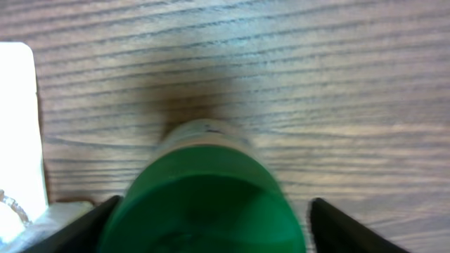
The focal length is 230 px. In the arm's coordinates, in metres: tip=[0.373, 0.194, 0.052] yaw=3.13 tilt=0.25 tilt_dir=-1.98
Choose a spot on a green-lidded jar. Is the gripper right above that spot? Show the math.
Green-lidded jar: pixel (205, 204)
Where the gripper would land: (214, 160)
Gap right in the image ≈ -0.007 m
Gap up in the image ≈ 0.017 m (measured in the arm's xy plane; from this camera angle, the point appears below the landing spot)
Image right, in the arm's axes = (cos(yaw), sin(yaw)) = (cos(3.13), sin(3.13)) = (-1.000, 0.012)
Image up, in the arm's axes = (-sin(yaw), cos(yaw)) = (-0.012, -1.000)
Move = gap right × image right + gap up × image up = -0.007 × (-1.000, 0.012) + 0.017 × (-0.012, -1.000) = (0.007, -0.017) m
Target = tip + move = (0.373, 0.194) + (0.007, -0.017) = (0.380, 0.177) m
Length of the move = √(0.007² + (-0.017)²) = 0.018 m
Lined up (within 0.02 m)? 0.018 < 0.02, so yes
